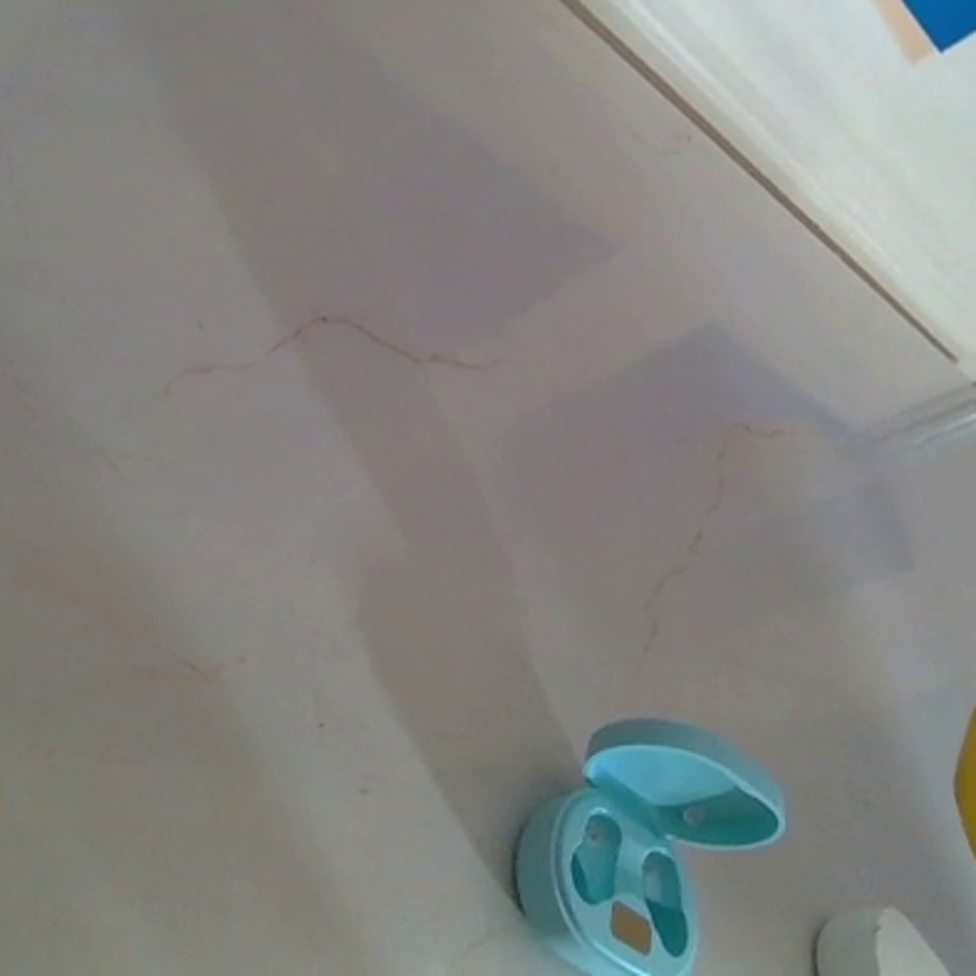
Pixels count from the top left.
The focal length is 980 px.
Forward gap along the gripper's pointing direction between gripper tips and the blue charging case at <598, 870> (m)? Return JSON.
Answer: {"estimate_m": 0.098}
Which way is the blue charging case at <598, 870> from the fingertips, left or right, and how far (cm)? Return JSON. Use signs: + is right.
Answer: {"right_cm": 3.4}
